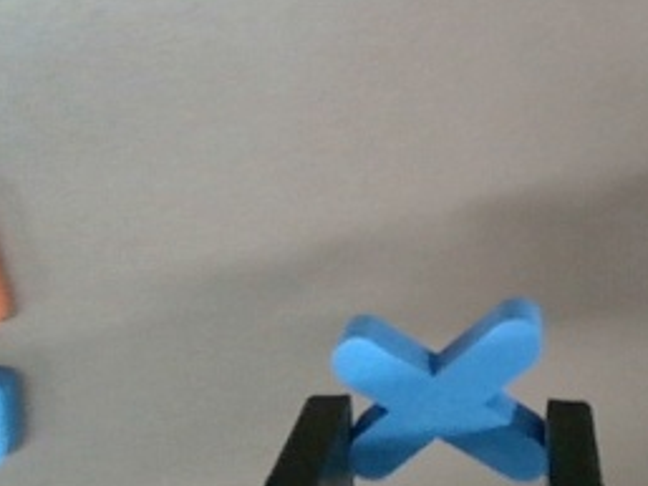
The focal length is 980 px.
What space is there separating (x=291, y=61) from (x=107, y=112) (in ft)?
0.140

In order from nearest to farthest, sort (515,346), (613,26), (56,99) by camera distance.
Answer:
(515,346) < (613,26) < (56,99)

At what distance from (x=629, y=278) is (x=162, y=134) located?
4.35 inches

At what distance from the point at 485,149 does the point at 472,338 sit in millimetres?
75

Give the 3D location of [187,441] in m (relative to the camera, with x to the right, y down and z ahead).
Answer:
(-0.031, 0.047, 0.252)

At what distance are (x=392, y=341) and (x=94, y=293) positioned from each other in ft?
0.356

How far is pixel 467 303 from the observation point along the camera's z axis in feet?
0.751

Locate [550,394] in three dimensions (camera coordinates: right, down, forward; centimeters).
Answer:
(5.4, 3.6, 23.4)

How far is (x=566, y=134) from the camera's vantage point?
0.211m

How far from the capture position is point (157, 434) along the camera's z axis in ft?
0.829

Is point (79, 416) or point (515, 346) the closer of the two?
point (515, 346)

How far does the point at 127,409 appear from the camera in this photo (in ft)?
0.825

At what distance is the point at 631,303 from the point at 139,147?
0.385 ft

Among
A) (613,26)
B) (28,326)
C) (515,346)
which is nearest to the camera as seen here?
(515,346)

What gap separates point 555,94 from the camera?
0.684ft

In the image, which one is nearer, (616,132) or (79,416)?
(616,132)

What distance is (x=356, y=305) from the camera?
233mm

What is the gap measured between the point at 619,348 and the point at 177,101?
11.6 centimetres

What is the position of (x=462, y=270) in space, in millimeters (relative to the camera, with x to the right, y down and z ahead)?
(32, 6, 226)

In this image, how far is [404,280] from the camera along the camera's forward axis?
22.9 centimetres

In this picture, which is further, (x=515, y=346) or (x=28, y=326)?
(x=28, y=326)

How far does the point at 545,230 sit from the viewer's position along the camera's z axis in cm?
22.0

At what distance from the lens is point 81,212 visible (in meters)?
0.235
